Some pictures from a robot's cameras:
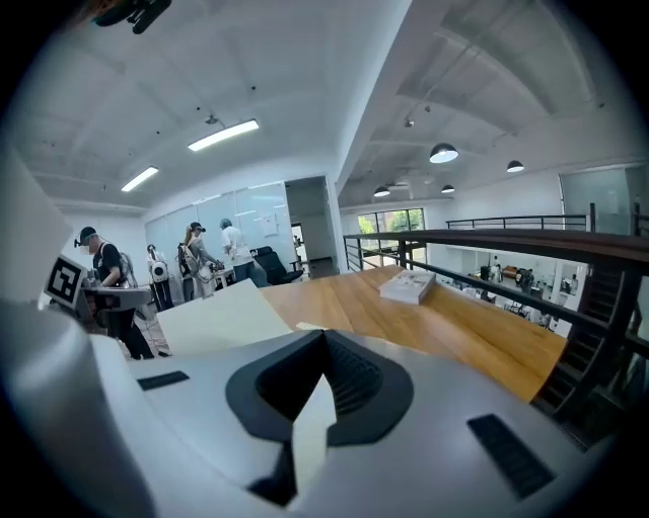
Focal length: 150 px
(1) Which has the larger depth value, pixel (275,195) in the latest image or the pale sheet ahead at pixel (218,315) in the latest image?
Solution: That would be pixel (275,195) in the latest image.
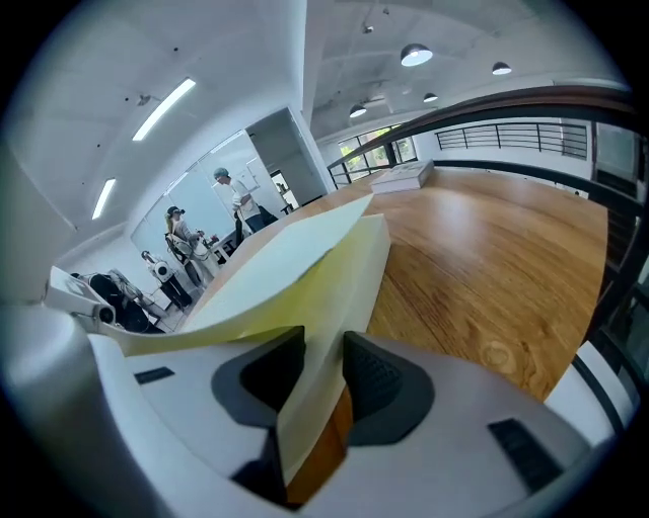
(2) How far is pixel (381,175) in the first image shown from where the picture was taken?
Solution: About 17 feet.
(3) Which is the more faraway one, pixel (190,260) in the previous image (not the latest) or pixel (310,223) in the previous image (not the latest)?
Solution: Looks like pixel (310,223) in the previous image (not the latest).
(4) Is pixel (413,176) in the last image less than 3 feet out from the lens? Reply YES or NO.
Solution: YES.
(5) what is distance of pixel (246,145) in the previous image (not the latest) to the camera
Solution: Estimated at 9 feet.
